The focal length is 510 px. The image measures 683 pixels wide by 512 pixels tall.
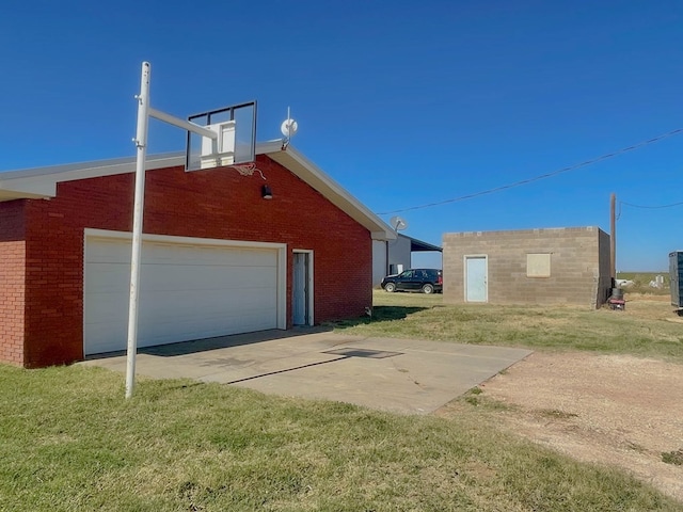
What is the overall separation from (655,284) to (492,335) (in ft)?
91.2

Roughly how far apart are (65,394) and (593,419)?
6.22 m

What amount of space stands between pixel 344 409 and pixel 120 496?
2.63 metres

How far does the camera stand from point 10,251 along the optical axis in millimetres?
8180

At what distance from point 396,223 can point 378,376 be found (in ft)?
40.8

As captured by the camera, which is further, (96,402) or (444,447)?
(96,402)

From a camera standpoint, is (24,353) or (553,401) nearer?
(553,401)

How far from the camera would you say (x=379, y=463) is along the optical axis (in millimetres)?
4148

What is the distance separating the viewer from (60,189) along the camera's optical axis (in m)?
8.45

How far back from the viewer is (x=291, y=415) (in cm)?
541

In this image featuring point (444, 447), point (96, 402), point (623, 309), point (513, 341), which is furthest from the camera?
point (623, 309)

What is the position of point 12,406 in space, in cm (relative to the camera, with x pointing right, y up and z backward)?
(-369, -169, -574)

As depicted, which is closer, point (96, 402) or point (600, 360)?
point (96, 402)

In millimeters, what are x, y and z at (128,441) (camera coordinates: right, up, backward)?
(-1929, -1678, -4637)

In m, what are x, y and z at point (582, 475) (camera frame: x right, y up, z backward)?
(1.85, -1.69, -3.94)

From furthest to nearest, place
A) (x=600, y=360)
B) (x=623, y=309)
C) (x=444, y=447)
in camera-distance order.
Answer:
1. (x=623, y=309)
2. (x=600, y=360)
3. (x=444, y=447)

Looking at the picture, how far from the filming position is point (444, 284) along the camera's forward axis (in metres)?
24.6

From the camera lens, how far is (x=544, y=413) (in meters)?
5.83

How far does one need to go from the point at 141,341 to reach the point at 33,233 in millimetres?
3122

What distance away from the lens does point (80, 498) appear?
11.6 ft

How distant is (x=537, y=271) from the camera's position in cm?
2239

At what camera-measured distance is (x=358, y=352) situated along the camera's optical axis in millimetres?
10078

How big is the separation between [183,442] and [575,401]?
4734 millimetres
